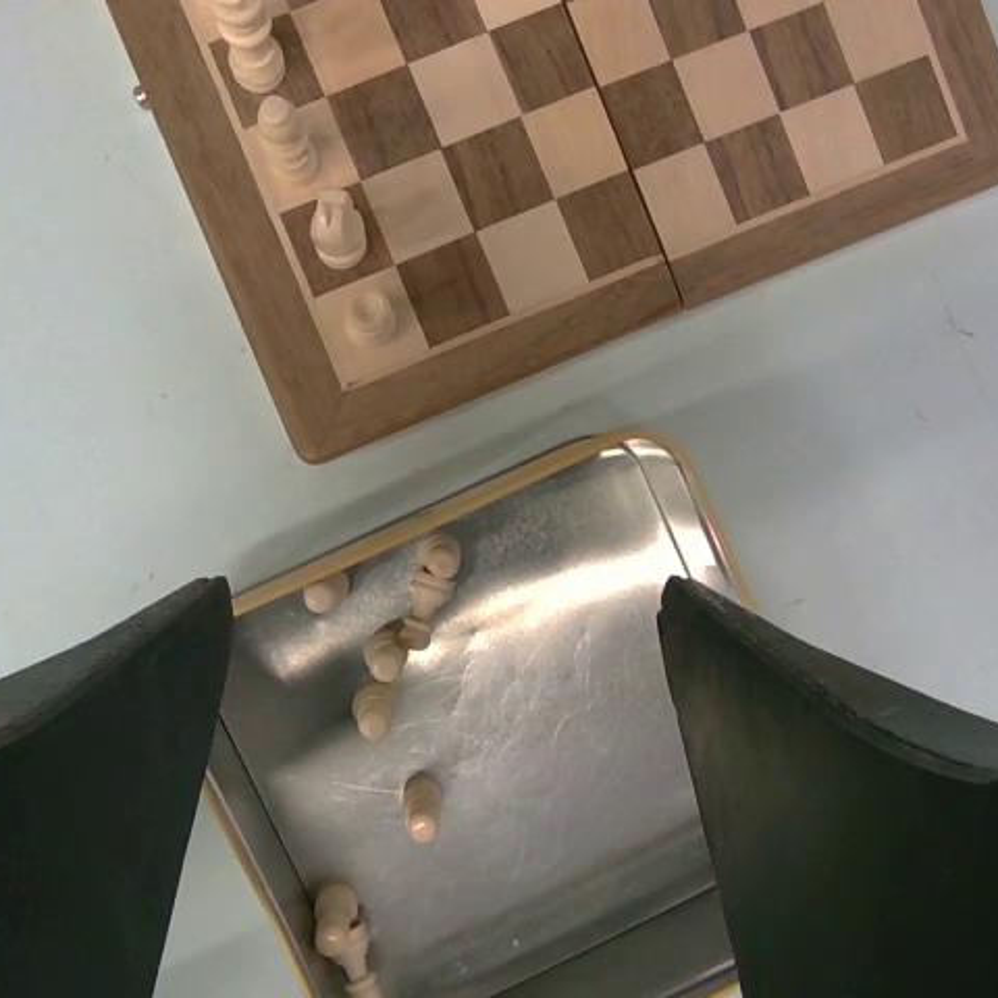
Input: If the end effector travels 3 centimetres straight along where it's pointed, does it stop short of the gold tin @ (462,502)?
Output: Yes.
